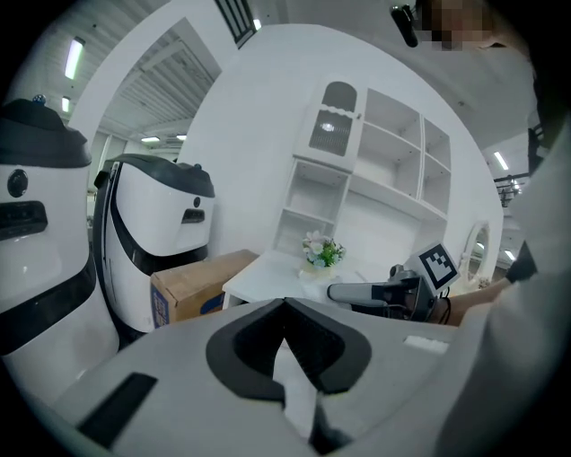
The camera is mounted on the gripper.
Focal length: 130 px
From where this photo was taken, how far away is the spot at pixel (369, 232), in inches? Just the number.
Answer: 32
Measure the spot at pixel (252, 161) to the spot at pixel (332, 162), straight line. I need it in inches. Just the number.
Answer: 23
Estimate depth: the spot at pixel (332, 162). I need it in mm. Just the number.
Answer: 585
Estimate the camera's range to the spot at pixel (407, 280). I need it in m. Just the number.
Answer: 0.14
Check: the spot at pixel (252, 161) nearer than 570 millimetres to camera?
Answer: no
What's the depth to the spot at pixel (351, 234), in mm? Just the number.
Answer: 842
